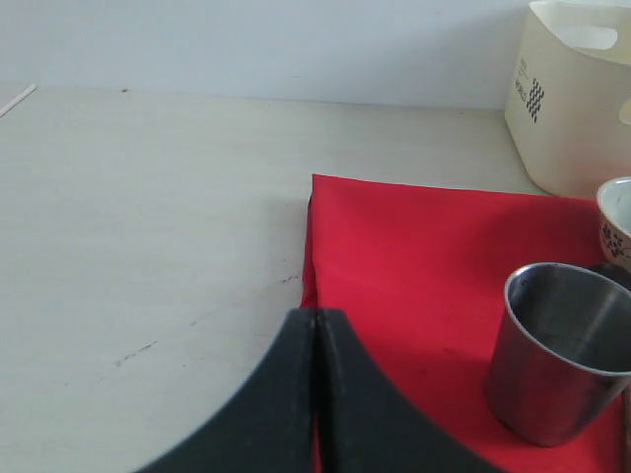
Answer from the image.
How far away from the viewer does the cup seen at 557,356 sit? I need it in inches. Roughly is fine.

9 inches

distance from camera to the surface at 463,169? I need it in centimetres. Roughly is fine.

53 centimetres

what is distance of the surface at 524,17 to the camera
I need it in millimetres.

594 millimetres

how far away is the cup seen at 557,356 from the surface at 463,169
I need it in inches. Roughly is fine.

13 inches

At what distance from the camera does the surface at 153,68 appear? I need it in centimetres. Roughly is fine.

63 centimetres

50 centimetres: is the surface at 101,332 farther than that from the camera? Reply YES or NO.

NO

